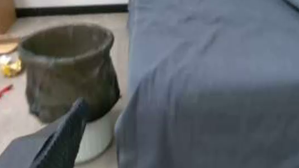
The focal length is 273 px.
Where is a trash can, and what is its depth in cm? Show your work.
Location: (70, 80)
Edge pixels: (27, 100), (118, 86)
Apparent span = sqrt((118 - 27)^2 + (100 - 86)^2) = 92 px
Physical span ≈ 24.3 cm
Distance from the camera = focal length * physical span / apparent span = 273 * 24.3 / 92 = 72.1 cm
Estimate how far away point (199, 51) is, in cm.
61.4
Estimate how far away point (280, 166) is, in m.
0.611
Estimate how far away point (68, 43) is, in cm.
86.3
